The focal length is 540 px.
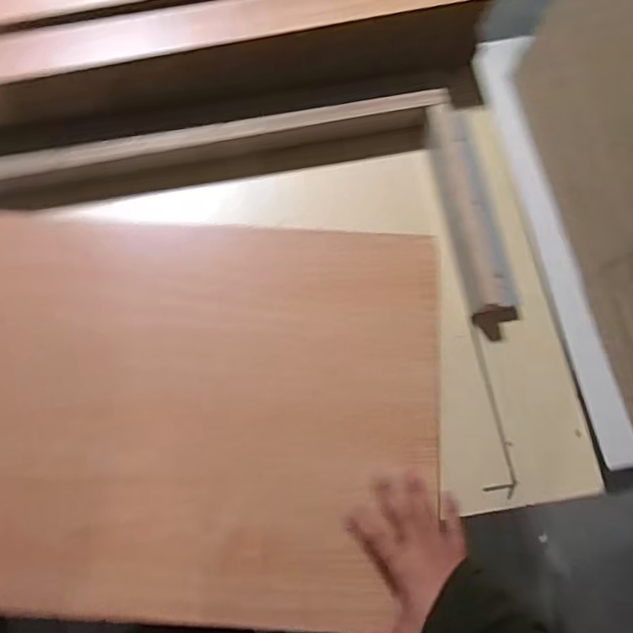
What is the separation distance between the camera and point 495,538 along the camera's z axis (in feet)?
4.033

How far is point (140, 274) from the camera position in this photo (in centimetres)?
54.2

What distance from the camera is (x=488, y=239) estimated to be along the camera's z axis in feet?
1.941

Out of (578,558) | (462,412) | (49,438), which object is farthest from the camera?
(578,558)

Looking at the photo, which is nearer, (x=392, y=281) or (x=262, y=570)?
(x=262, y=570)

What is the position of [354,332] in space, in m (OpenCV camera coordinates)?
(0.036, 0.018, 0.563)

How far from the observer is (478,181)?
604mm

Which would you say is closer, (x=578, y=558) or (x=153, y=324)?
(x=153, y=324)

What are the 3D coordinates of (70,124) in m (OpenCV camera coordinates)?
(-0.287, -0.222, 0.603)

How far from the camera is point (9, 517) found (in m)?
0.475

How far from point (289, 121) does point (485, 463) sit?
41.7cm

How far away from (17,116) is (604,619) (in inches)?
61.01

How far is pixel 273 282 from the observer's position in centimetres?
55.9

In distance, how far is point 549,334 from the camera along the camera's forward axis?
60.9 cm

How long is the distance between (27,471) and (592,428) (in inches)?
48.05

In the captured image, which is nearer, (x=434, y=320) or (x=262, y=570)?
(x=262, y=570)

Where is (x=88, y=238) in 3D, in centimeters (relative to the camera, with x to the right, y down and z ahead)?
(-23.8, -8.0, 53.6)

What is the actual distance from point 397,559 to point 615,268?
0.991 metres

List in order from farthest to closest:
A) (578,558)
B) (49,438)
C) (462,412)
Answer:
(578,558)
(462,412)
(49,438)

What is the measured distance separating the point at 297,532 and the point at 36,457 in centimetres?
26.7

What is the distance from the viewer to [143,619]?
0.474 m

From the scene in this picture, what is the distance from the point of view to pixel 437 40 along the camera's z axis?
61.9 centimetres

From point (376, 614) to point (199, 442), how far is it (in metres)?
0.229
